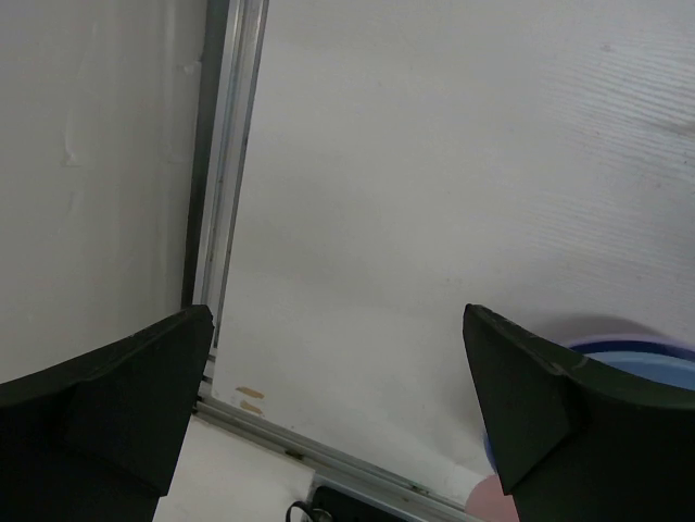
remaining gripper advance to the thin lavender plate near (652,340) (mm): 73
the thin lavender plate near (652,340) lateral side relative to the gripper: right
